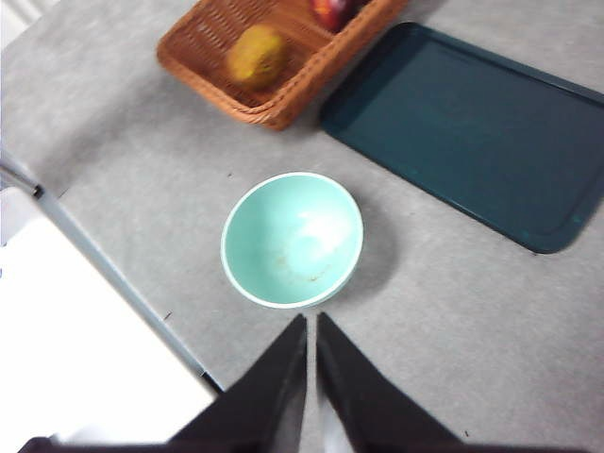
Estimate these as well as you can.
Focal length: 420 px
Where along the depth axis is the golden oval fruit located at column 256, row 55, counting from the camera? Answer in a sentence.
The photo places the golden oval fruit located at column 256, row 55 at a depth of 43.9 cm.
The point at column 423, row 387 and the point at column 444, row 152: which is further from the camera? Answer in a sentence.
Between the point at column 444, row 152 and the point at column 423, row 387, the one that lies farther from the camera is the point at column 444, row 152.
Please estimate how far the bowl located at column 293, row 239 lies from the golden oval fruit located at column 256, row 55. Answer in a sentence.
Measured in 3D, the distance from the bowl located at column 293, row 239 to the golden oval fruit located at column 256, row 55 is 19.6 cm.
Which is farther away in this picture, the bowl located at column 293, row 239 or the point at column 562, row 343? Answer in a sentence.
Ranking the bowl located at column 293, row 239 and the point at column 562, row 343 by depth, the farther comes out as the bowl located at column 293, row 239.
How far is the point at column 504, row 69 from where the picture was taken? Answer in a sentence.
The distance from the camera to the point at column 504, row 69 is 42.3 cm.
